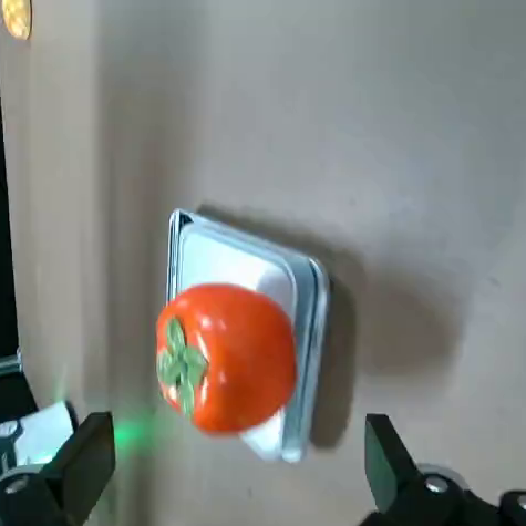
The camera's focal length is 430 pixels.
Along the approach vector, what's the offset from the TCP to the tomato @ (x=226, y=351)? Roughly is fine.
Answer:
5 cm
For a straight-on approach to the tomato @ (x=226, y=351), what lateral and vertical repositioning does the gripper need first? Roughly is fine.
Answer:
left: 1 cm, then up: 1 cm
